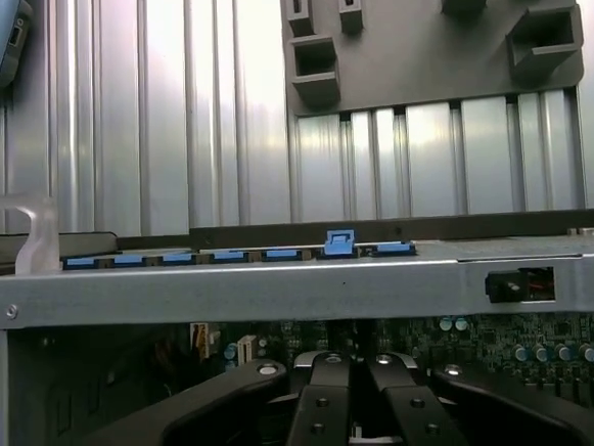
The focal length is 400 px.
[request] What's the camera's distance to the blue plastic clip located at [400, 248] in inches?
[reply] 5.7 in.
